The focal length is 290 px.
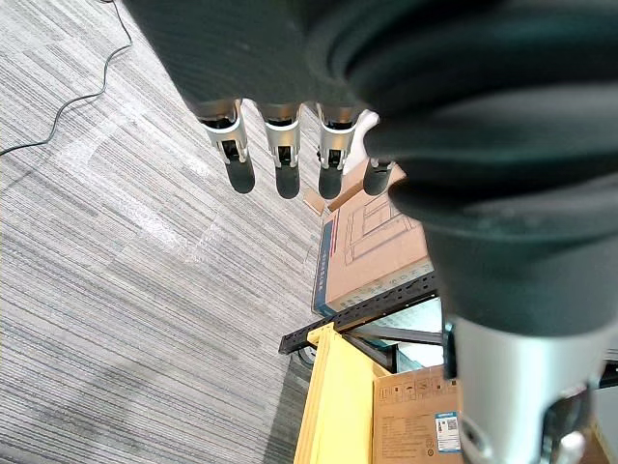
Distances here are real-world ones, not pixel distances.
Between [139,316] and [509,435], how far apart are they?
2.265 feet

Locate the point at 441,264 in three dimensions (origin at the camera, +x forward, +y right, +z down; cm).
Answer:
(6.3, 2.8, 0.5)

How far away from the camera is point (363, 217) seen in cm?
103.7

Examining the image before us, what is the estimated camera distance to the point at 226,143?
133mm

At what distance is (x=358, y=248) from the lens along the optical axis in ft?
3.136

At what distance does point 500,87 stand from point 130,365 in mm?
685

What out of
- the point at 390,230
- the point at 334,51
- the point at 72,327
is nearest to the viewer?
the point at 334,51

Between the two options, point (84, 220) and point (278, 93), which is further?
point (84, 220)

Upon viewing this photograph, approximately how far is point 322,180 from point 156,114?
0.965 meters

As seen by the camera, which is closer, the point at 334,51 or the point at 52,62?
the point at 334,51

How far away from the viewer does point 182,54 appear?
0.233 feet

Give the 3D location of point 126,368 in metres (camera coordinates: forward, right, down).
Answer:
(0.543, -0.356, 0.240)

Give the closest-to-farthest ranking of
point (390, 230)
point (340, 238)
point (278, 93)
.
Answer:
point (278, 93), point (390, 230), point (340, 238)

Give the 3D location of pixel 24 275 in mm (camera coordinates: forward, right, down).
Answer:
(509, -519, 62)

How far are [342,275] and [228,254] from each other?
1.186 ft

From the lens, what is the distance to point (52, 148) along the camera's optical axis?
2.160ft

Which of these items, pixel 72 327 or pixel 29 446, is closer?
pixel 29 446

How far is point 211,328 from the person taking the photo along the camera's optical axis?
27.55 inches

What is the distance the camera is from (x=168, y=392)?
56.9cm

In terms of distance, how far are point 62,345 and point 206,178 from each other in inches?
22.84

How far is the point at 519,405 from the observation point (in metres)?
0.057

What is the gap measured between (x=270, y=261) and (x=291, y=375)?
1.134 feet

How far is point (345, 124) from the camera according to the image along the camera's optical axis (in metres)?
0.127
